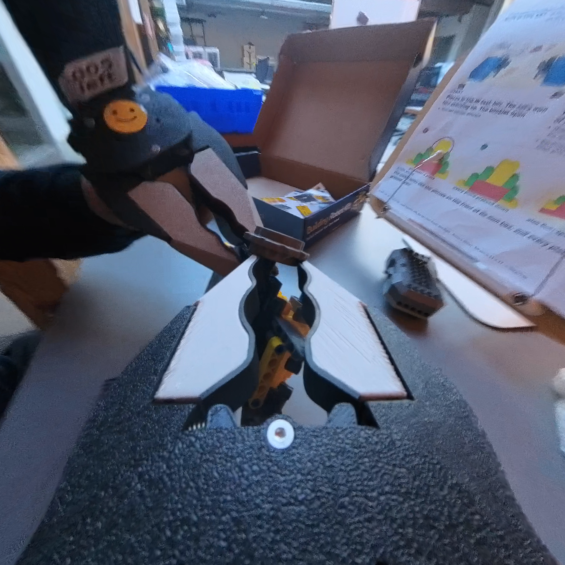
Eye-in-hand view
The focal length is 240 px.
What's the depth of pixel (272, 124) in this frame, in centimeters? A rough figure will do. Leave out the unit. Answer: 60
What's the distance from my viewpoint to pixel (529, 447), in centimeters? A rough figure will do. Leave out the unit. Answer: 19
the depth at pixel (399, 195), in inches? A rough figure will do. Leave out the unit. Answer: 14
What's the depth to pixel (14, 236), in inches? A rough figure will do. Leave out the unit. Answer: 9
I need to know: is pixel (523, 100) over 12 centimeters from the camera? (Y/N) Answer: Y
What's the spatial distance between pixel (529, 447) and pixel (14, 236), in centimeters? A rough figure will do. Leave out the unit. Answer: 51
